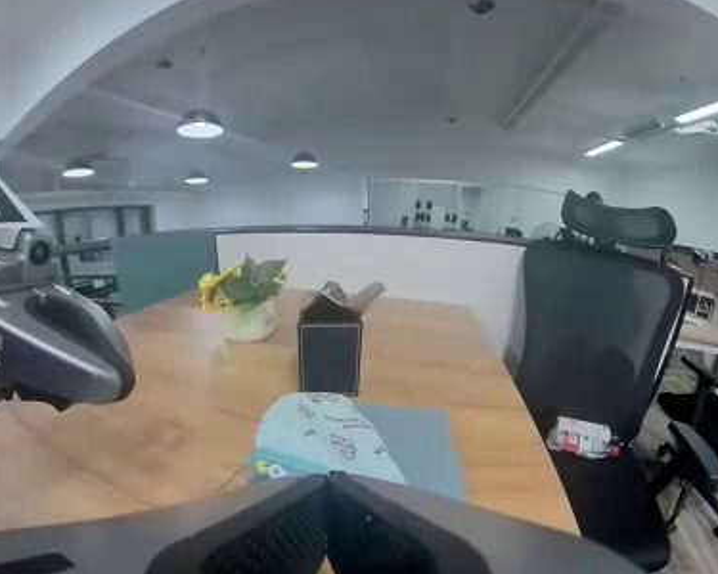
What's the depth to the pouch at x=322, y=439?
Around 21.2 centimetres.
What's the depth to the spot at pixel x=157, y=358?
Around 48.3 centimetres.
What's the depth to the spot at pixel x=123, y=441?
Around 26.5 centimetres.
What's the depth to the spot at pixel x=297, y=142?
Around 502.7 centimetres.
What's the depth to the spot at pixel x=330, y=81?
Around 367.7 centimetres.
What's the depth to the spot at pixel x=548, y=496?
Around 23.6 centimetres.
